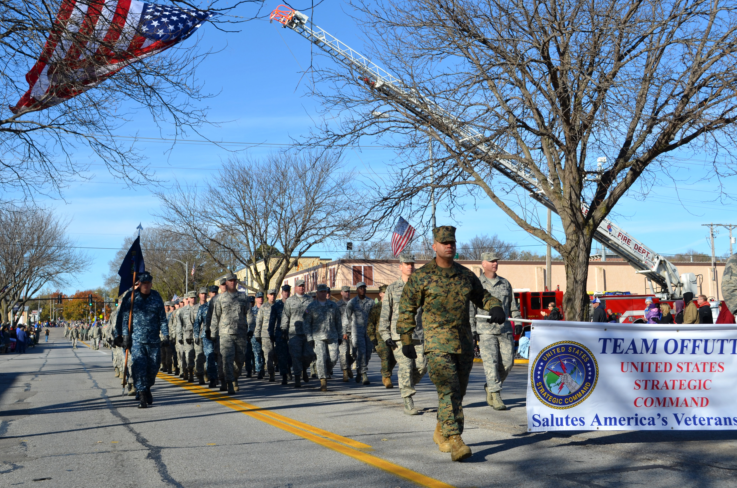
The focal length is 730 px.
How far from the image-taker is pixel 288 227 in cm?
4250

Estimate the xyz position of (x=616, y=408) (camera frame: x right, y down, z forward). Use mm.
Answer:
(2364, 1572, 6956)

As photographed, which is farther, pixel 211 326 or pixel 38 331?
pixel 38 331

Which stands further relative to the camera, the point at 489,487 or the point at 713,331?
the point at 713,331

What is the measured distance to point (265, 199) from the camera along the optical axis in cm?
4259

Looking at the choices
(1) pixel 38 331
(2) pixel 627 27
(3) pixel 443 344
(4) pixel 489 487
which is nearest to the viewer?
(4) pixel 489 487

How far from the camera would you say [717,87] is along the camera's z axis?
1182 centimetres

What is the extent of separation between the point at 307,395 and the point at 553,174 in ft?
20.2

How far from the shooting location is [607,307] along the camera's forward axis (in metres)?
34.3

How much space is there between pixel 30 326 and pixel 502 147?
72319 millimetres

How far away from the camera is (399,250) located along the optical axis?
73.1 ft

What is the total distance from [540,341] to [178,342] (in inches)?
482

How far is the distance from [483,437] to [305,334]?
694 cm

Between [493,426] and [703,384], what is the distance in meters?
2.28

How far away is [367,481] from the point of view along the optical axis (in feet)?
18.1

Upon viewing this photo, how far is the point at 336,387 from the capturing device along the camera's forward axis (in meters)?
14.0

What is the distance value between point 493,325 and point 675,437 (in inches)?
110

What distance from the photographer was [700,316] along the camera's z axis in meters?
17.0

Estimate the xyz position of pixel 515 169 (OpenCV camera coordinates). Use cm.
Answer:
(302, -153, 1493)

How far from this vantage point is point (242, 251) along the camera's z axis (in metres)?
47.6

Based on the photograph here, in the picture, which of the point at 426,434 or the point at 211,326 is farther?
the point at 211,326

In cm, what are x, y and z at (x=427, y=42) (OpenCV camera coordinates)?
(109, -374, 1346)

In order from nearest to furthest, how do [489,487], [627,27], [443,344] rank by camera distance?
[489,487], [443,344], [627,27]
